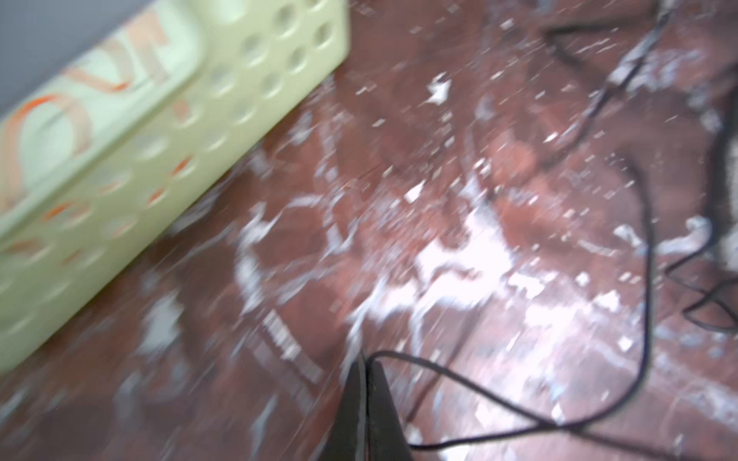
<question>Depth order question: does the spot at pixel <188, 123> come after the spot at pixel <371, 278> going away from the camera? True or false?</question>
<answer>false</answer>
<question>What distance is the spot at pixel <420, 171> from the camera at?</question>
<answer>around 118 mm</answer>
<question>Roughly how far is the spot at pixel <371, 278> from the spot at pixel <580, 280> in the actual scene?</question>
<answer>around 86 mm</answer>
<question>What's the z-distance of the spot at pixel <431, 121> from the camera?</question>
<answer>around 123 mm</answer>
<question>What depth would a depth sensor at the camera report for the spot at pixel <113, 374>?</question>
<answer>around 104 mm</answer>
